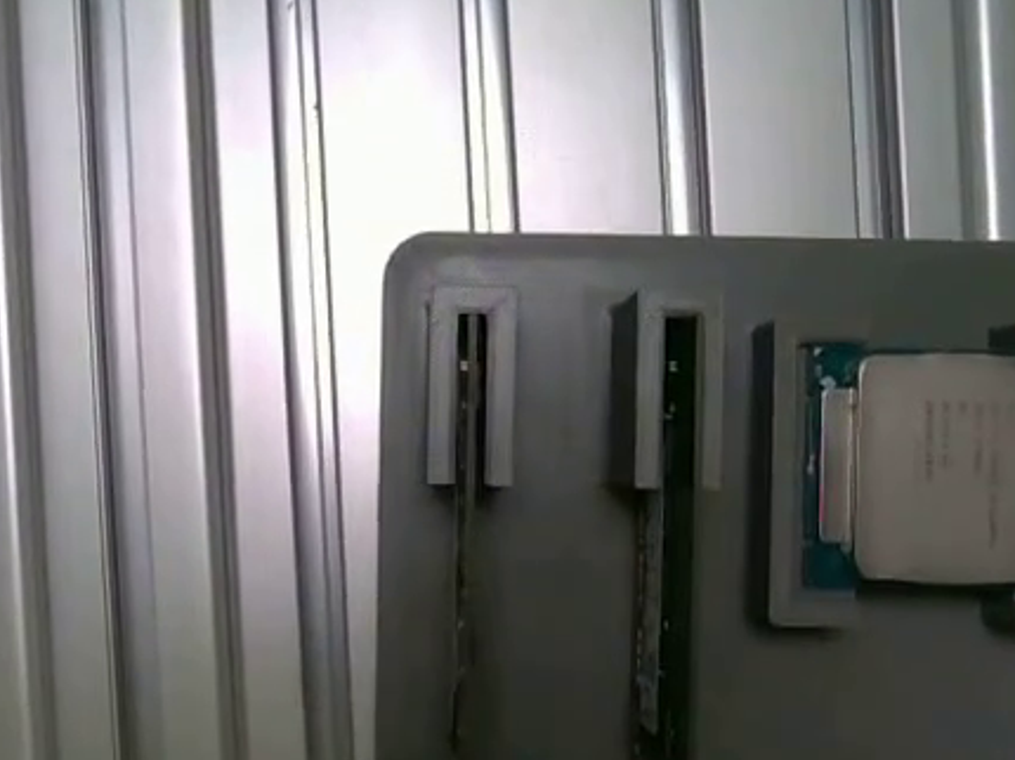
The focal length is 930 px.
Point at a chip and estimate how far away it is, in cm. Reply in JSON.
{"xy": [952, 463], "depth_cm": 16.8}
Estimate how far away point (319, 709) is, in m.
0.196
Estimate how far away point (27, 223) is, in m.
0.196
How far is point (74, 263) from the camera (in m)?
0.196
